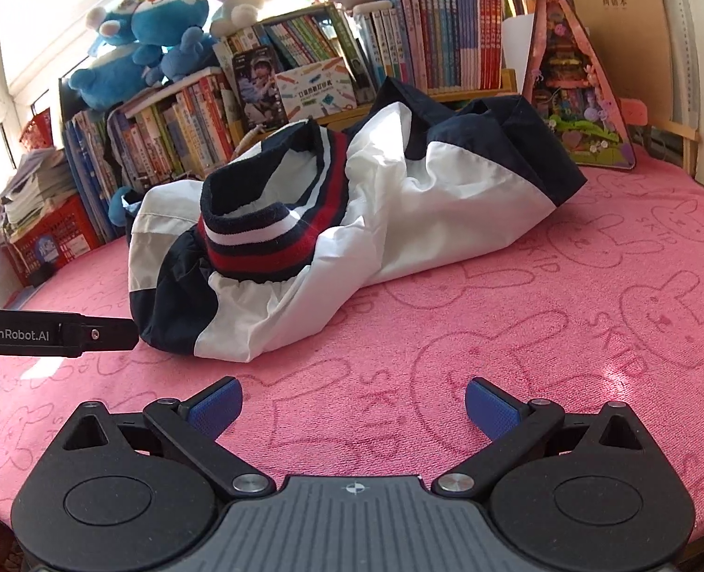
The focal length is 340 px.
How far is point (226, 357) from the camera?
0.695ft

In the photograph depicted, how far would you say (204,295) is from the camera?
22.0 cm

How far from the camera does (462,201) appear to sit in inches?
9.24

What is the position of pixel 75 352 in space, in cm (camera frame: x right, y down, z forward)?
(-12.5, 2.9, 12.0)

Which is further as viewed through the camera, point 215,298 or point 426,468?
point 215,298

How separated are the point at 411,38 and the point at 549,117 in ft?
0.90

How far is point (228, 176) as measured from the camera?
231mm

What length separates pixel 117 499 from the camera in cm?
4.2

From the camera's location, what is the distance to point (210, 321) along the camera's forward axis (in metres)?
0.22

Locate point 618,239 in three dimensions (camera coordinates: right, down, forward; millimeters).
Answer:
(225, -42, 232)

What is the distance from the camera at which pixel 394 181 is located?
0.838 ft

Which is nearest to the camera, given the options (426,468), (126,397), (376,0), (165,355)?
(426,468)

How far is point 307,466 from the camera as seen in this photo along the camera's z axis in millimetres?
147

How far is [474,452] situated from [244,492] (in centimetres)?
11.4

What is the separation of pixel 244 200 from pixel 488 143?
19.0 cm

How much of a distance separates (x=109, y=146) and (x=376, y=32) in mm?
548
